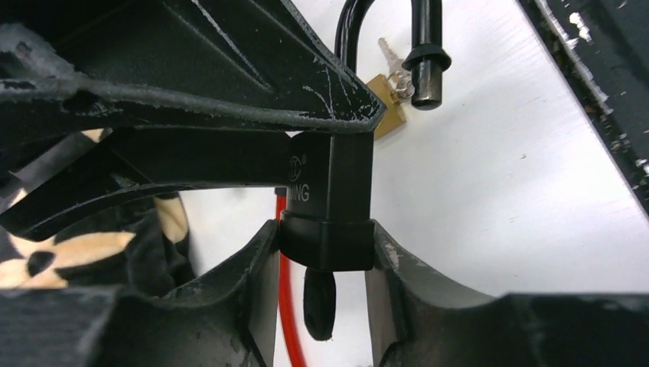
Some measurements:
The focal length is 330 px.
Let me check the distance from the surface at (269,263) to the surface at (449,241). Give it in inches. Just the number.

5.9

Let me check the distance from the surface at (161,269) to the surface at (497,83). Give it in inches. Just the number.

14.6

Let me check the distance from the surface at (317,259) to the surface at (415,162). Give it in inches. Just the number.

5.3

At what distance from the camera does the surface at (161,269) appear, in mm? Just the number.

368

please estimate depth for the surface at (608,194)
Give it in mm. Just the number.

162

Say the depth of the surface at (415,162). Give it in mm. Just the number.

222

